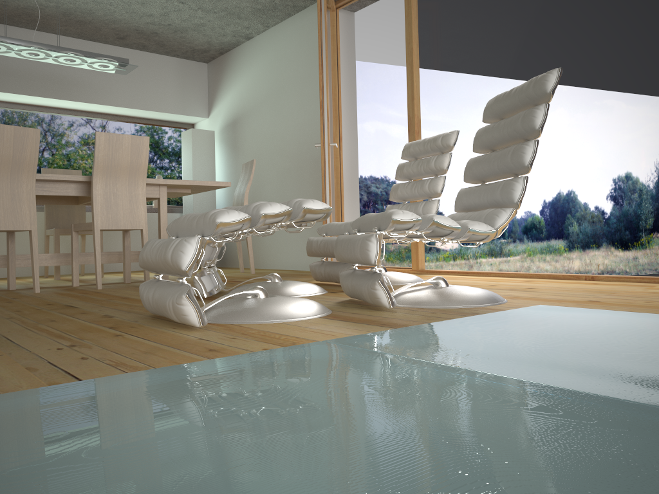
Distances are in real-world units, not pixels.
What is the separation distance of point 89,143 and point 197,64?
1552 mm

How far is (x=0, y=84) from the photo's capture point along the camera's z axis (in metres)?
5.49

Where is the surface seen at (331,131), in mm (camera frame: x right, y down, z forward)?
(18, -807, 4677)

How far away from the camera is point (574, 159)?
3.47 m

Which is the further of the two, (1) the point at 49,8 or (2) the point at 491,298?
(1) the point at 49,8

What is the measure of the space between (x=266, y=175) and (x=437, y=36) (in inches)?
91.6

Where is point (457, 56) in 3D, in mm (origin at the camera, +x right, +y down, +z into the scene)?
(933, -1263, 4147)

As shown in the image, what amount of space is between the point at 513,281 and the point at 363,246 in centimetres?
165

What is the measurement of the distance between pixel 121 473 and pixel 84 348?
95 cm

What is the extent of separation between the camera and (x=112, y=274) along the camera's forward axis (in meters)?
5.47

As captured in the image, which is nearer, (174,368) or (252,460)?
(252,460)

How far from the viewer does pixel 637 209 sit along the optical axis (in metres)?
3.19

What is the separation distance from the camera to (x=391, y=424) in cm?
85

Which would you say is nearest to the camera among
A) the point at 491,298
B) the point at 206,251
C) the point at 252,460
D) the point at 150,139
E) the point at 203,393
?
the point at 252,460

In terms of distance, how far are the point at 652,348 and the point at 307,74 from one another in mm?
4420

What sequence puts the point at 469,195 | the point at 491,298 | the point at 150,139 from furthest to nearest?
the point at 150,139
the point at 469,195
the point at 491,298

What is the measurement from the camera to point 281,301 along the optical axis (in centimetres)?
211

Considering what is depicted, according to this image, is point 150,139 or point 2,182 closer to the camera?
point 2,182

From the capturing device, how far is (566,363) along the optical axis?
1.23 meters

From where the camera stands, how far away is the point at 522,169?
236 centimetres

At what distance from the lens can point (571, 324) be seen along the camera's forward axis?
1.75 metres

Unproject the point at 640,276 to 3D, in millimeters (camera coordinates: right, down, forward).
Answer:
(1732, 258, 3176)

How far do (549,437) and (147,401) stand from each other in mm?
666
